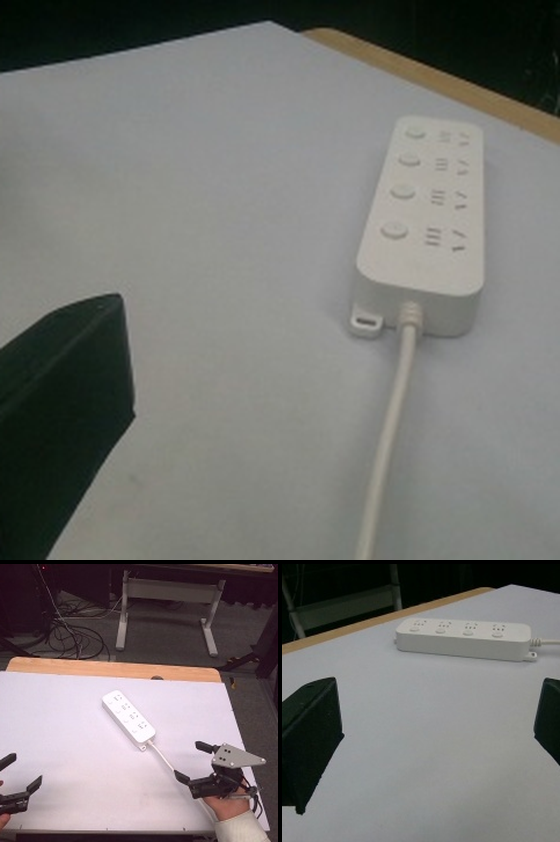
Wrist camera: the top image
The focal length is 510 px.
Prompt: How far away from the viewer does the strip seen at x=426, y=222 sit, in m?
Response: 0.291 meters

Prompt: Distance, the strip seen at x=426, y=222 to point x=155, y=404, in m?
Response: 0.177 meters

Prompt: camera to point x=271, y=243 distance pls
Measure in m.
Response: 0.329 meters

Prompt: What distance is point x=181, y=47 from the camera at, in m?
Response: 0.613 meters

Prompt: How far from the camera would you say point x=502, y=103 is, in m?
Response: 0.538 meters

Prompt: I'd like the distance from the camera to point x=155, y=404. Measure in m.
Response: 0.238 meters

